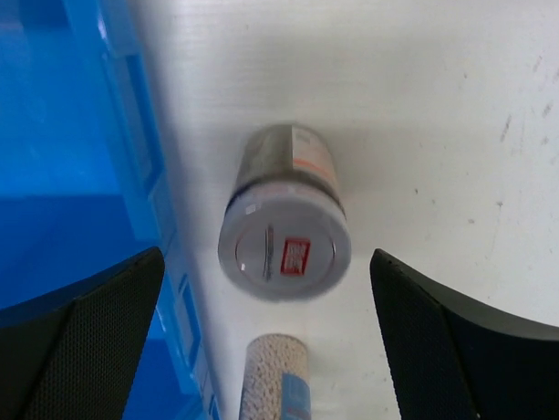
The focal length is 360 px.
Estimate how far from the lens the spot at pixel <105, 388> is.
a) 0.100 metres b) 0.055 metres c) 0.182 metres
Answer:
a
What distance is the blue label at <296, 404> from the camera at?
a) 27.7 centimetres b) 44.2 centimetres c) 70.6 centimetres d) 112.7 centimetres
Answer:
a
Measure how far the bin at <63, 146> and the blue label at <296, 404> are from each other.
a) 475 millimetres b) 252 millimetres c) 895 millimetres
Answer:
b
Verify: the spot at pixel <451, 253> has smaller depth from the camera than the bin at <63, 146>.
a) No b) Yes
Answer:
a
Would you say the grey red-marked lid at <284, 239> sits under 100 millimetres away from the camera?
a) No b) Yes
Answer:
a
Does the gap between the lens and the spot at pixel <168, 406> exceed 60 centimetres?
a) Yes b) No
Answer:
b
